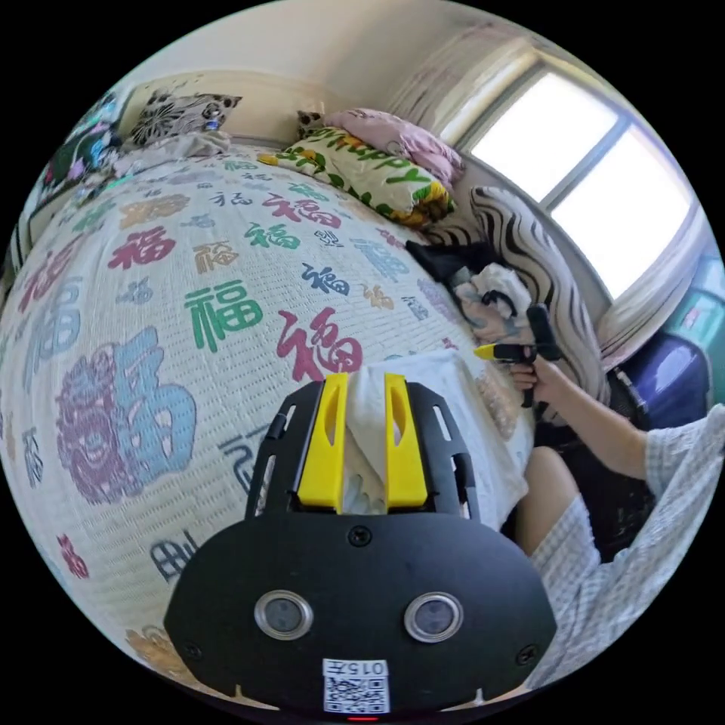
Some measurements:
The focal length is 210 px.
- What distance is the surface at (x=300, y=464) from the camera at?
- It's about 0.070 meters away.
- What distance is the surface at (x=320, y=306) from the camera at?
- It's about 0.283 meters away.
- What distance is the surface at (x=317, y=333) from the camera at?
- It's about 0.260 meters away.
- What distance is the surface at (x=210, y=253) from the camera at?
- It's about 0.238 meters away.
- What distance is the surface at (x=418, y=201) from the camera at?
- It's about 0.653 meters away.
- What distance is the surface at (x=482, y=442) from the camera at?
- It's about 0.316 meters away.
